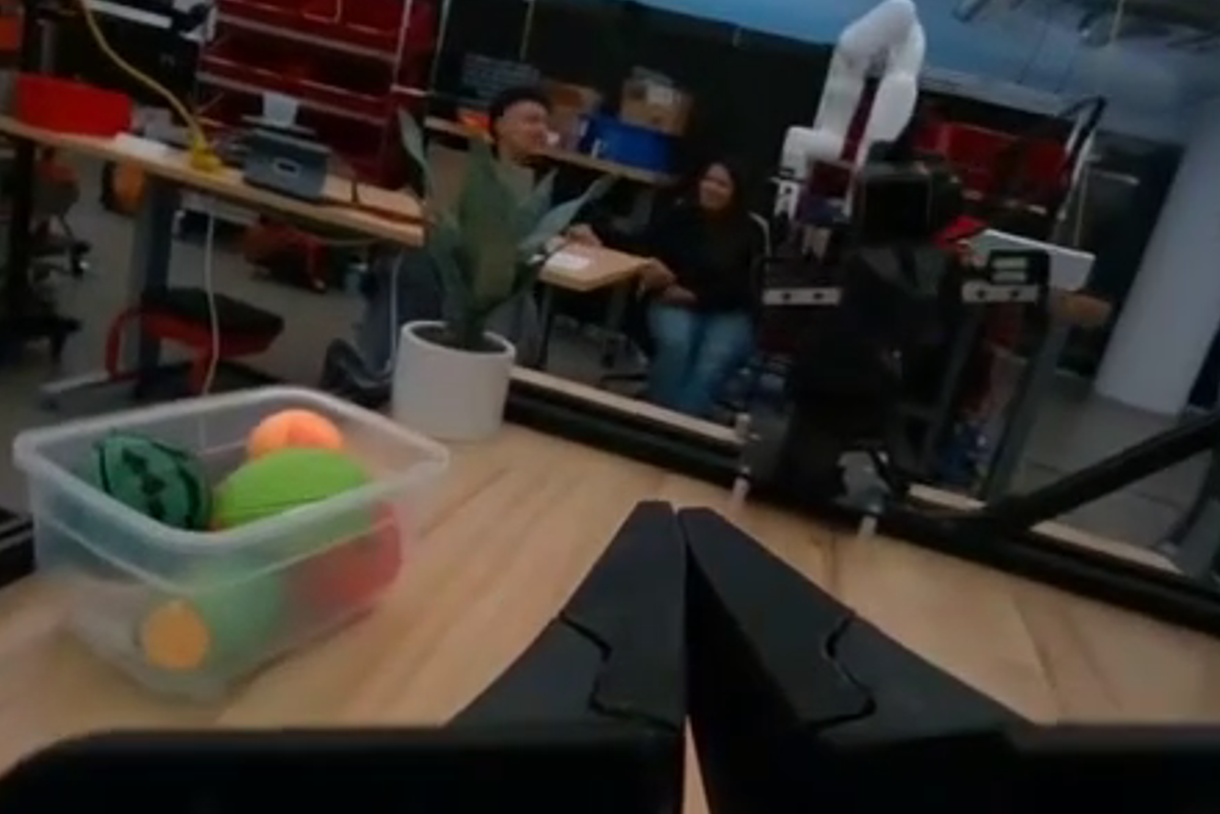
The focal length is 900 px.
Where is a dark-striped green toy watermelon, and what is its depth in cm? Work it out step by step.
Location: (145, 474)
Edge pixels: (93, 451), (210, 503)
Span in pixels = √((210 - 93)² + (503 - 451)²) = 128 px
Actual span ≈ 5.0 cm
Depth = focal length × actual span / span in pixels = 900 × 5.0 / 128 = 35.2 cm
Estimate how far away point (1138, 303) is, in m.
4.82
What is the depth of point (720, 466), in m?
0.78
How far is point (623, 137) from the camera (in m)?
4.65
